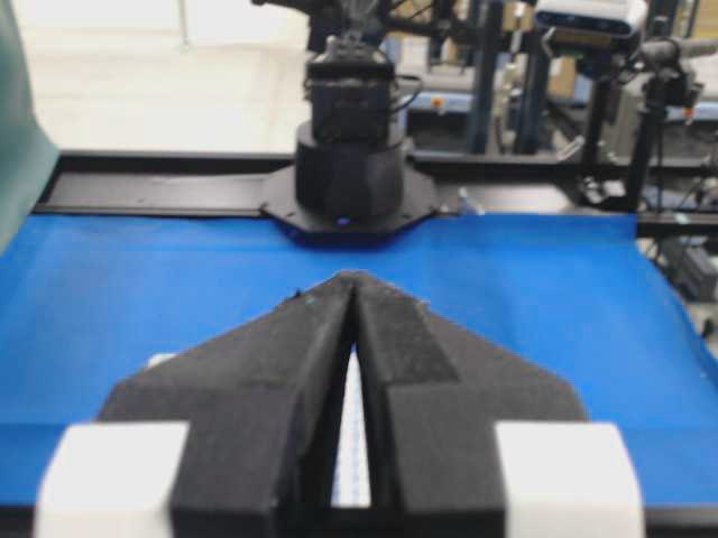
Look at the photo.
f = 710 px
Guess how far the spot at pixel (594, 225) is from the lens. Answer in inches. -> 30.8 inches
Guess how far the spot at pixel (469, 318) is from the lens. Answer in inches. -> 25.4 inches
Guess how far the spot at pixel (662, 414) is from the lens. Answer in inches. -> 3.5 inches
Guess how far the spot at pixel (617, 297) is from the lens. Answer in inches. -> 26.8 inches
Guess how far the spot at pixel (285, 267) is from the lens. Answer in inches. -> 28.5 inches
